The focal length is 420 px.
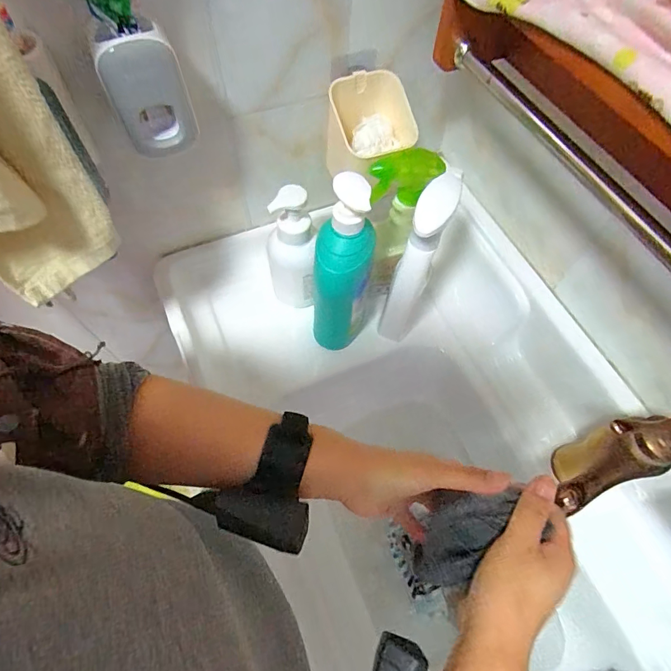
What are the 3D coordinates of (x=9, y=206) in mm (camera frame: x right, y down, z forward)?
(-237, -94, 306)

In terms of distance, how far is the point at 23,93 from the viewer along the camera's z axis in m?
0.30

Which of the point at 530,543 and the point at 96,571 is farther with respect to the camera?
the point at 530,543

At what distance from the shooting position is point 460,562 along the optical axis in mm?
332

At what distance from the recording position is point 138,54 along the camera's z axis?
14.06 inches

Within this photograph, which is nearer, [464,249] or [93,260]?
[93,260]

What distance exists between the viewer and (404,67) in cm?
54.4

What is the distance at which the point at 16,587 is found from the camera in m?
0.15

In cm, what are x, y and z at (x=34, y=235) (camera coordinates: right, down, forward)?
(-26.4, -8.8, 36.9)

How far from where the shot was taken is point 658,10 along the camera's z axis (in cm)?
29.7

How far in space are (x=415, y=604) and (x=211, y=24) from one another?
72.7 centimetres

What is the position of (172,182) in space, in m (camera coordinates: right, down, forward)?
(-0.222, -0.208, 0.572)

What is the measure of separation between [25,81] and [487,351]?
58.5 centimetres

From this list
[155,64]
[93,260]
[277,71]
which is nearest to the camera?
[155,64]

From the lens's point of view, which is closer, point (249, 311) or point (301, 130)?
point (301, 130)

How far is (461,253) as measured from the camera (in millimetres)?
635

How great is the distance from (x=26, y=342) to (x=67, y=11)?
0.30 metres

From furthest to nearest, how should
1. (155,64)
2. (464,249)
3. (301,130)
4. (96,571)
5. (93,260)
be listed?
(464,249), (301,130), (93,260), (155,64), (96,571)

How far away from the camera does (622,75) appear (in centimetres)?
28.3

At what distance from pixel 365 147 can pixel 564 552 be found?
0.48 metres

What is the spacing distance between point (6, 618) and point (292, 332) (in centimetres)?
53.1

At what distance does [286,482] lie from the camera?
12.70 inches

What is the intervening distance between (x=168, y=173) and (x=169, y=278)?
0.15 meters
